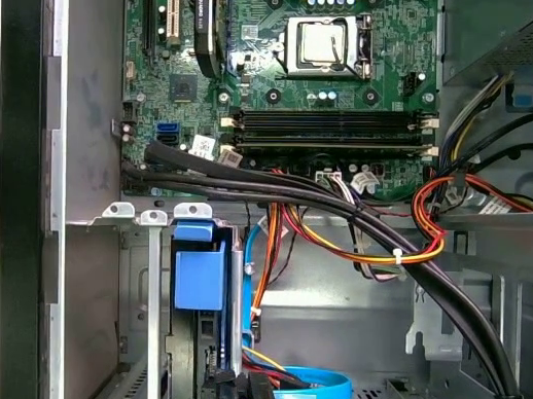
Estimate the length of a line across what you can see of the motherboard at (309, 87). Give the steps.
True size ~ 24.5 cm
Edges: (123, 87), (437, 87)
Size in the image = 437 - 123 = 314 px
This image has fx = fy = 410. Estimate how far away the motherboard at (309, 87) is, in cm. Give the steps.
Distance = focal length * true size / size in the image = 410 * 24.5 / 314 = 32.0 cm
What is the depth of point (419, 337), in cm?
27.3
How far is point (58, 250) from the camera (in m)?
0.178
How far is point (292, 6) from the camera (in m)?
0.316
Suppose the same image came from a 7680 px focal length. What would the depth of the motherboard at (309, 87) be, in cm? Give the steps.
Distance = focal length * true size / size in the image = 7680 * 24.5 / 314 = 599.2 cm
